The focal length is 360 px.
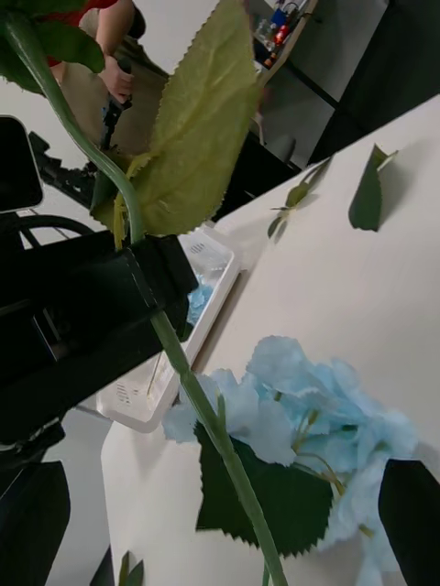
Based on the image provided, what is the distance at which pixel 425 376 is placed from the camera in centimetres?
25.0

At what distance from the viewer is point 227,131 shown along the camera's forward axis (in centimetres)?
10.8

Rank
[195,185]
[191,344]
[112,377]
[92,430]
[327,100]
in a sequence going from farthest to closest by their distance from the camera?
[92,430], [327,100], [191,344], [112,377], [195,185]

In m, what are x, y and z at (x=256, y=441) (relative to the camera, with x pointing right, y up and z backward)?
(0.024, -0.087, -0.211)

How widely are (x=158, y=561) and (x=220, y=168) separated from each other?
496 mm

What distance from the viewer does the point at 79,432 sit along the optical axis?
223.7cm

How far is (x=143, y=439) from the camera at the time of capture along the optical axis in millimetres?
700

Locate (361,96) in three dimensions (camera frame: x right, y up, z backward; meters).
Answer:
(1.052, 1.425, -2.566)

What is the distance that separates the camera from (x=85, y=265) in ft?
0.411

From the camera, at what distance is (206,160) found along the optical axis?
0.113 m

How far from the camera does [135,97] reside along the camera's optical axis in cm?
128.0

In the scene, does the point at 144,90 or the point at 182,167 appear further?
the point at 144,90

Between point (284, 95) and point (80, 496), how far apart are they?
3113 millimetres

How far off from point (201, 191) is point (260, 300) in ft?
1.441

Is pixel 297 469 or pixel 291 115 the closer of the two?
pixel 297 469

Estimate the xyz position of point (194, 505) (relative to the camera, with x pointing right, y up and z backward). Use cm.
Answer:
(-2.5, -25.3, -42.6)

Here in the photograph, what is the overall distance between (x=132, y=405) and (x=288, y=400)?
508 millimetres

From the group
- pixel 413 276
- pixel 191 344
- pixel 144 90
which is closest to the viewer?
pixel 413 276

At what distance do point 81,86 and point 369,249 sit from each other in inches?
48.37

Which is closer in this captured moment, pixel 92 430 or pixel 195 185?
pixel 195 185

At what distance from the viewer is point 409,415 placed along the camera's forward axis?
0.810 ft

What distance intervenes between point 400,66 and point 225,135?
2839 mm

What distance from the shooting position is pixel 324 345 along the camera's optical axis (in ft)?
1.193
